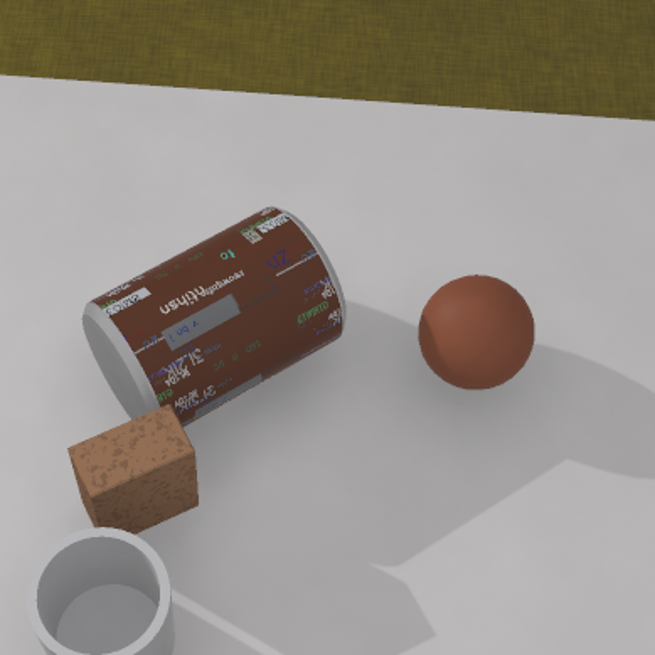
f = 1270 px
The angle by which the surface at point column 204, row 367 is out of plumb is 37 deg.
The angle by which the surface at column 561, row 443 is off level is 0 deg.
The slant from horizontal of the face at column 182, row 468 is 90 deg.
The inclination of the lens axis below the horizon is 59 deg.
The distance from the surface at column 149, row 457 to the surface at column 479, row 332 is 7 inches.
